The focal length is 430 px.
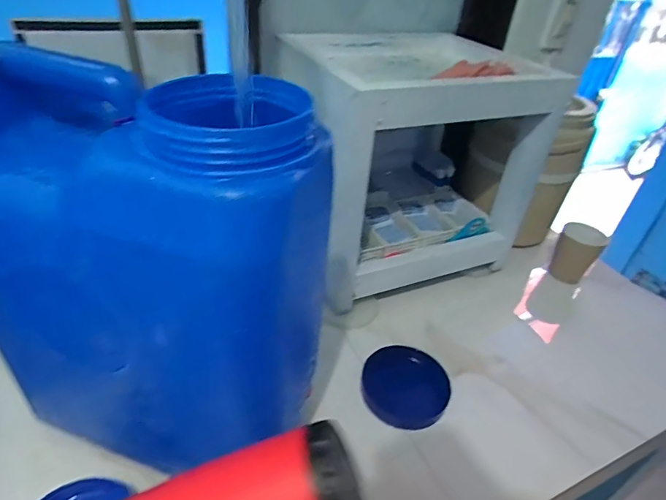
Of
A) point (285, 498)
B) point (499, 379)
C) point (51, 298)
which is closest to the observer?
point (285, 498)

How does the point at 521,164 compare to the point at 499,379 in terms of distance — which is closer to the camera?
the point at 499,379

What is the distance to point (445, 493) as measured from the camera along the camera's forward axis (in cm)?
50.6

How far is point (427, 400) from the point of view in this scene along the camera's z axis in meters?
0.58

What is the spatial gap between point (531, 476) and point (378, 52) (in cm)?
65.7

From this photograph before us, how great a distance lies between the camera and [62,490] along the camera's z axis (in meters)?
0.43

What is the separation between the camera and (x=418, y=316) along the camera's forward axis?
70.6 centimetres

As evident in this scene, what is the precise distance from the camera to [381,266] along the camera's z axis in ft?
2.29

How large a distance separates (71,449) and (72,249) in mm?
340

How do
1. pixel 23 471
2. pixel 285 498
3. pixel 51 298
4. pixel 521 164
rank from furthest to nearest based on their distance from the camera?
1. pixel 521 164
2. pixel 23 471
3. pixel 51 298
4. pixel 285 498

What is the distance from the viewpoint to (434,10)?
805 mm

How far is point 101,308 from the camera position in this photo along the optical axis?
31.0 cm

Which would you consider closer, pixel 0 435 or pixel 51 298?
pixel 51 298

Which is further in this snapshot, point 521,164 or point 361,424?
point 521,164

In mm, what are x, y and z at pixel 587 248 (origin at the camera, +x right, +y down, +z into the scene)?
(480, -2, 819)

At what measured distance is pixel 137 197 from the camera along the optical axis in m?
0.26

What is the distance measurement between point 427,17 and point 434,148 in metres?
0.24

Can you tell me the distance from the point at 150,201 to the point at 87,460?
40.0 cm

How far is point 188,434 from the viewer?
0.39 meters

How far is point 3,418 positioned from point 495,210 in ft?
2.58

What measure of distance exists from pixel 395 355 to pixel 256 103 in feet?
1.46

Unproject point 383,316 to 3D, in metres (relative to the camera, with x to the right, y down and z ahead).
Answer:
(0.083, 0.109, 0.705)

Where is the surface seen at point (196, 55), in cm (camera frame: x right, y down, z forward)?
(-20.3, -28.8, 64.2)
